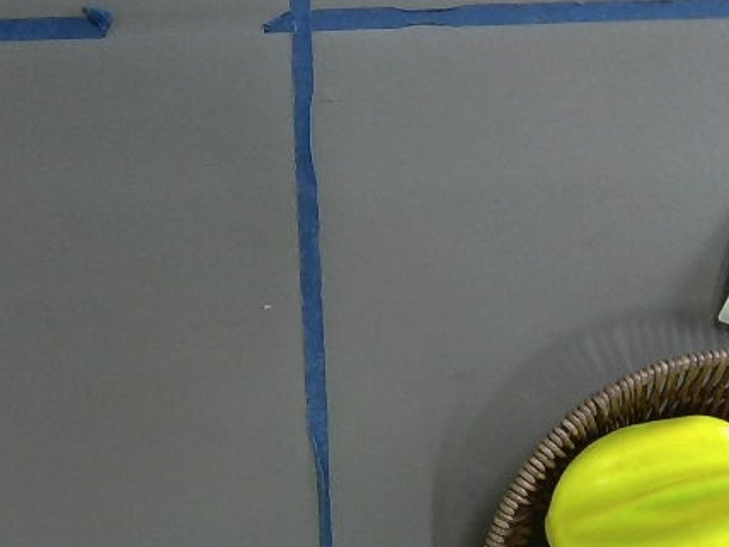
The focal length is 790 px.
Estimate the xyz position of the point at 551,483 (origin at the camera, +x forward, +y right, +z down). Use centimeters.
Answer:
(35.1, 8.2, 9.2)

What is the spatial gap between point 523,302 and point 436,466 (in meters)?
0.089

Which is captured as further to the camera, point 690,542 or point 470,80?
point 470,80

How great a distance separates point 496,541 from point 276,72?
232 mm

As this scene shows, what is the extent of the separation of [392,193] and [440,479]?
0.455ft

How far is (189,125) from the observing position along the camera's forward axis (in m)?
0.365

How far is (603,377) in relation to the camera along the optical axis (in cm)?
39.0

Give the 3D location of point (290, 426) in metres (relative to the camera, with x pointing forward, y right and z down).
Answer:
(0.369, -0.035, 0.073)

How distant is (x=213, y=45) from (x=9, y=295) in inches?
5.91

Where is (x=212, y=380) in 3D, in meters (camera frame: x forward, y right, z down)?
(0.365, -0.072, 0.051)

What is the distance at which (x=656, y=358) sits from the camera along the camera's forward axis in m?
0.394

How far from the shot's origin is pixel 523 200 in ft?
1.268

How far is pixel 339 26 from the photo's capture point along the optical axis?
0.376 m

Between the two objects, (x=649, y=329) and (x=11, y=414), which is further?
(x=649, y=329)

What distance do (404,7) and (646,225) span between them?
156 mm

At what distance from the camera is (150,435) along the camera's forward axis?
36.1 cm

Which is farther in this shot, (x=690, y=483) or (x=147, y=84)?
(x=147, y=84)

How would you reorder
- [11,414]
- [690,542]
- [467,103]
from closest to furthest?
[690,542] → [11,414] → [467,103]

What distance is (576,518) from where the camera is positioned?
1.072ft

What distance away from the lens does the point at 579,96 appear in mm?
391

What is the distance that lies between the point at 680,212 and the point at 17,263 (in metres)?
0.317

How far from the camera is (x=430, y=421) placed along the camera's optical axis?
378 mm

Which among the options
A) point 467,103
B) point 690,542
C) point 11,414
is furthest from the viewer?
point 467,103
